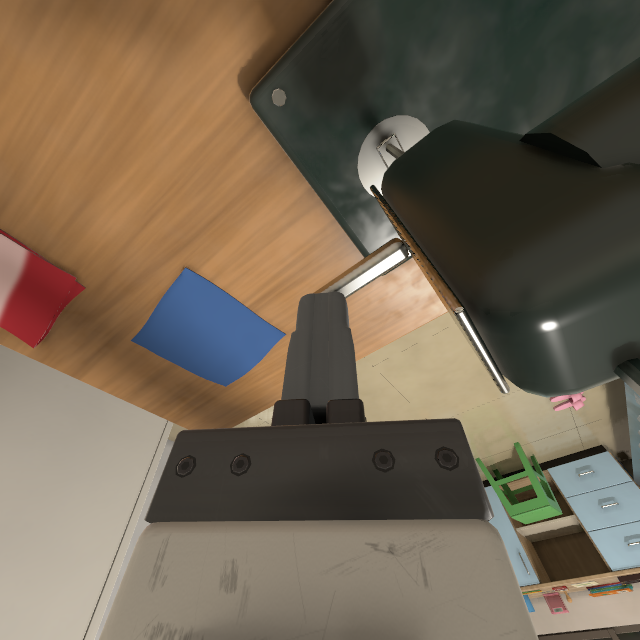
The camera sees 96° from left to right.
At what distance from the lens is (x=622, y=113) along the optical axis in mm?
64

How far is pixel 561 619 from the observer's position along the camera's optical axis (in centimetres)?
227.5

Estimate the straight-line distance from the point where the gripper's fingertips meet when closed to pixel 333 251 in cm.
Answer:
18.0

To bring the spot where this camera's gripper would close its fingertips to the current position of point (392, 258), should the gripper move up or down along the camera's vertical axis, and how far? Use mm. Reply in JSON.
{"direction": "up", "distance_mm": 19}

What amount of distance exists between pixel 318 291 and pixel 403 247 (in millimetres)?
41

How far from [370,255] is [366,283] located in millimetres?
12

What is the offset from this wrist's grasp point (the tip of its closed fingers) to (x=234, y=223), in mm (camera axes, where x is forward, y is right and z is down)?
(143, -83, -85)

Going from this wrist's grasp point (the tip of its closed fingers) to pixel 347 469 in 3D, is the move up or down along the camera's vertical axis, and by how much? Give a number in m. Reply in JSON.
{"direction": "down", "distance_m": 0.038}

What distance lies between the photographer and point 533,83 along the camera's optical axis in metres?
0.20

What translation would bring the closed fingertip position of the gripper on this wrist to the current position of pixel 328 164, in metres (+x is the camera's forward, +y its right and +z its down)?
(0.096, 0.005, -0.116)

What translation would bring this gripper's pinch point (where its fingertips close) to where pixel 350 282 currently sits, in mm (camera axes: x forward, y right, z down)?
(-6, 11, -10)

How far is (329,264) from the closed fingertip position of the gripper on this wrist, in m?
0.18

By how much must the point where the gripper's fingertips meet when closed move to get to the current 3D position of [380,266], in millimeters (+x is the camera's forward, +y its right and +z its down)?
(-10, 23, -16)

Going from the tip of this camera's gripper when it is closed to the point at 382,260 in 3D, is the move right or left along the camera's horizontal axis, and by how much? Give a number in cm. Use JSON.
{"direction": "right", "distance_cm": 2.4}

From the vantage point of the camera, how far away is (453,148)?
4.33 inches

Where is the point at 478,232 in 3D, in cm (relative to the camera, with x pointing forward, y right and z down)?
(7.5, 4.1, -2.3)

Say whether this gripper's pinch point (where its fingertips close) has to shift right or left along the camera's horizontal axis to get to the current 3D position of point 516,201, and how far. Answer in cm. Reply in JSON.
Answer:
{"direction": "right", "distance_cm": 4.8}

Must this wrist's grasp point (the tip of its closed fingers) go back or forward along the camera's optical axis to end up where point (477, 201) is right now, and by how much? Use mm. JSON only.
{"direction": "back", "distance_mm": 48}

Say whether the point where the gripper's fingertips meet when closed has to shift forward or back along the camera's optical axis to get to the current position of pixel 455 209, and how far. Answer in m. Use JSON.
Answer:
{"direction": "back", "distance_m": 0.044}
